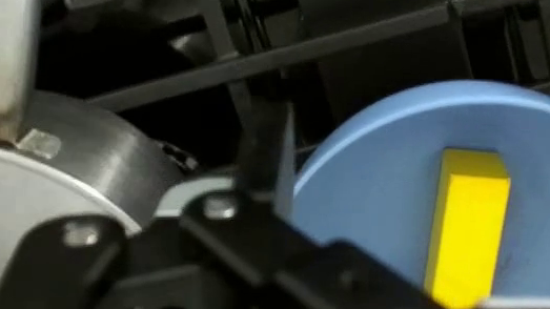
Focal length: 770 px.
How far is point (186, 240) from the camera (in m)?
0.111
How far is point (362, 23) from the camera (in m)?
0.351
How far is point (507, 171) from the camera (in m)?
0.363
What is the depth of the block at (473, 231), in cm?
34.0
